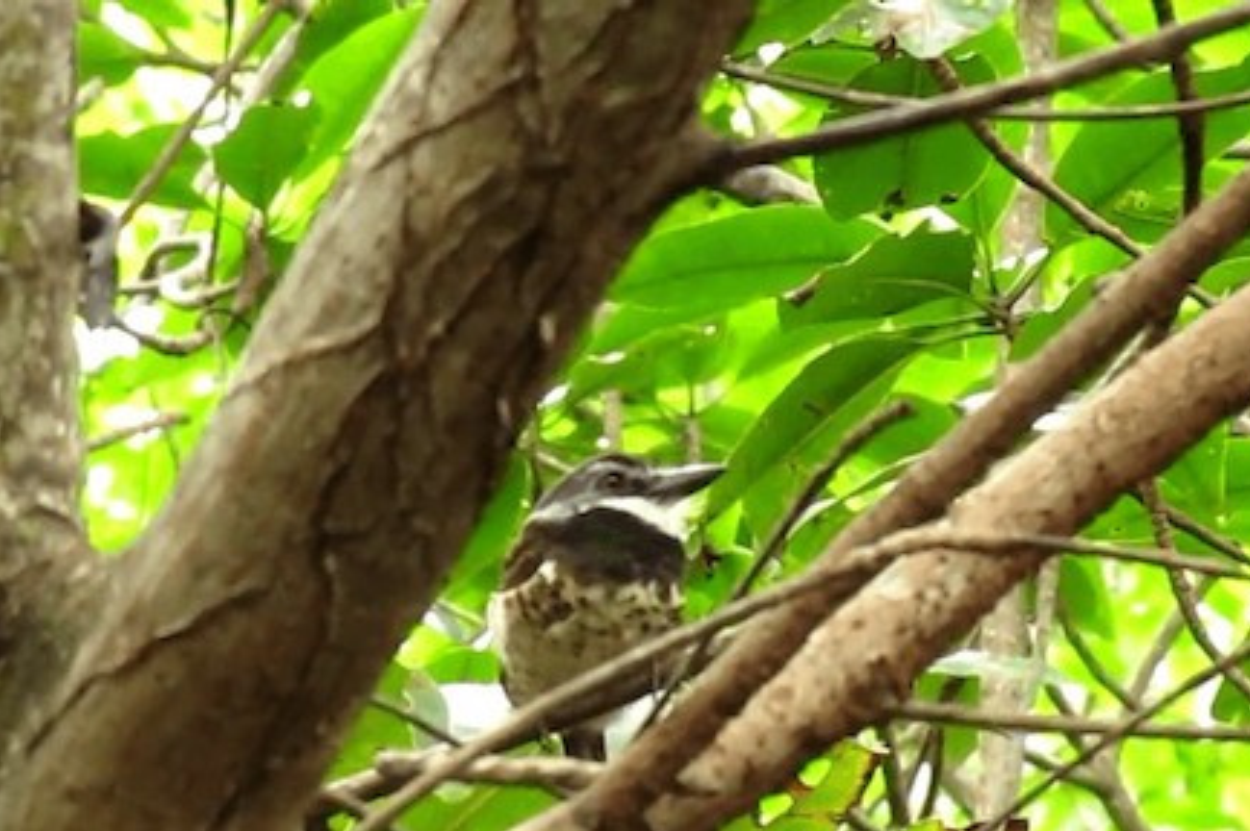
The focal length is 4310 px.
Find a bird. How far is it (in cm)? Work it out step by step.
Location: (593, 578)
Edge pixels: (521, 705), (650, 465)
Size in the image = √((650 - 521)² + (705 - 465)²) = 272 px
Real size ≈ 8.7 cm
Distance = focal length × real size / size in the image = 4310 × 8.7 / 272 = 137.9 cm
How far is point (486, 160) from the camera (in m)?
0.807
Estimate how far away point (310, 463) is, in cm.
81.6
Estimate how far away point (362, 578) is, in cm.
82.1
